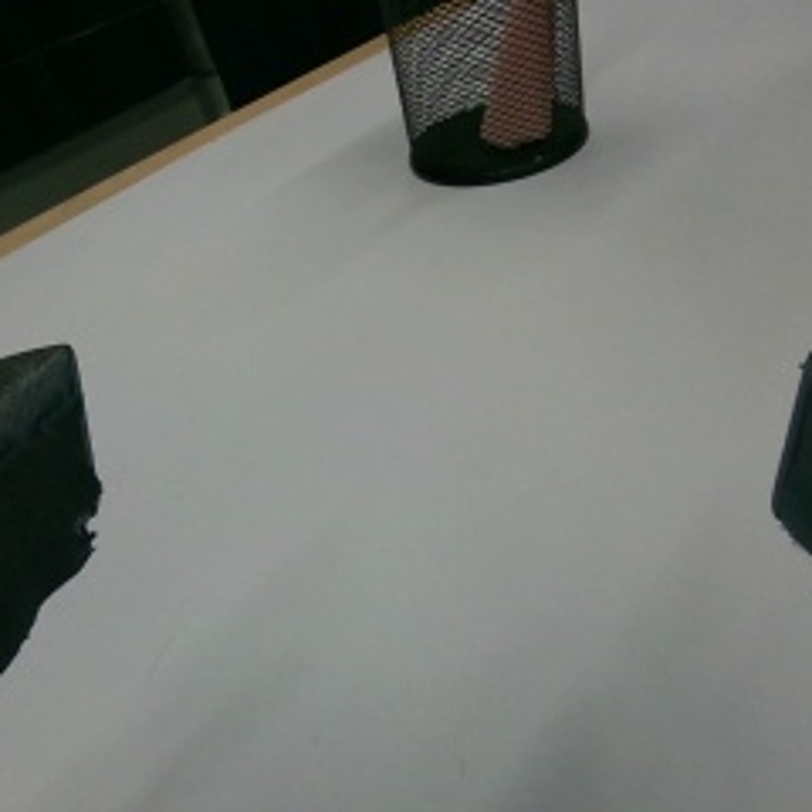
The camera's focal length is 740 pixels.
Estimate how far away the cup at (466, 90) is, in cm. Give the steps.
Physical span ≈ 7.7 cm
Endpoints: (400, 96), (579, 81)
Span in pixels = √((579 − 400)² + (96 − 81)²) = 180 px
Distance = focal length × physical span / span in pixels = 740 × 7.7 / 180 = 31.7 cm
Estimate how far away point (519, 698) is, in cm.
13.9
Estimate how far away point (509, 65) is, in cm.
29.0
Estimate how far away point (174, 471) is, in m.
0.217
